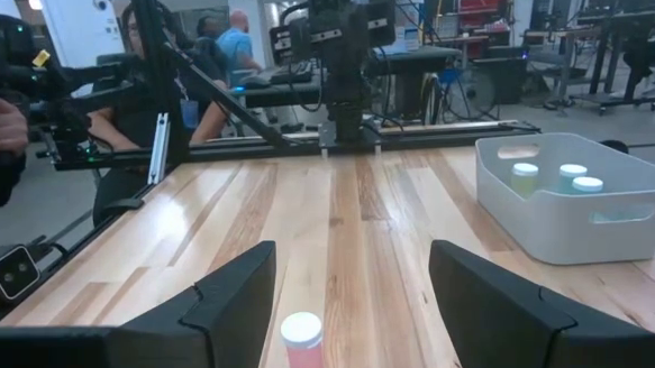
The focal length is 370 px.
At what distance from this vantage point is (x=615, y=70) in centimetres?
367.7

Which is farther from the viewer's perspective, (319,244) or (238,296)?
(319,244)

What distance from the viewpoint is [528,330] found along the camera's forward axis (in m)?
0.063

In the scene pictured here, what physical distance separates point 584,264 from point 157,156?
67.4cm

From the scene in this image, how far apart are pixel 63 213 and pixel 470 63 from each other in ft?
11.722

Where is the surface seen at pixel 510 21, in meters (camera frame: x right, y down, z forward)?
(1.920, -1.705, 3.876)

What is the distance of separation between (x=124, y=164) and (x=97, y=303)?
0.458 m

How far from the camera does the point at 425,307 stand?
329 mm

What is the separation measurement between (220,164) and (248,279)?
684 millimetres

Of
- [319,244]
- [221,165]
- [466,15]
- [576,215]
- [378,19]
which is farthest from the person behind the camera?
[466,15]

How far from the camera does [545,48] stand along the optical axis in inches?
151.03

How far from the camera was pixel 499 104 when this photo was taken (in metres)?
3.655

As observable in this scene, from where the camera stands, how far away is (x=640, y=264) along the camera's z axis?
0.362m

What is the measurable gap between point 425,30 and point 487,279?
145.1 cm

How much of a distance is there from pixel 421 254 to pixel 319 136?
413 millimetres

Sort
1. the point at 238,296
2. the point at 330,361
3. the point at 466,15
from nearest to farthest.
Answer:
the point at 238,296 < the point at 330,361 < the point at 466,15

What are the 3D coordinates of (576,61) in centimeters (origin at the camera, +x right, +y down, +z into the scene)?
(258.8, -127.8, 383.8)

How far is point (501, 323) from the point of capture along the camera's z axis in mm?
71

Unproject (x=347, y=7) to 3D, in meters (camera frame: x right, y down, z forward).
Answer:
(0.028, -0.250, 0.518)

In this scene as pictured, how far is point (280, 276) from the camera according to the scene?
0.386 m

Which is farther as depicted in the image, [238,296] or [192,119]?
[192,119]

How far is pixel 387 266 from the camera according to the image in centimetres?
38.9
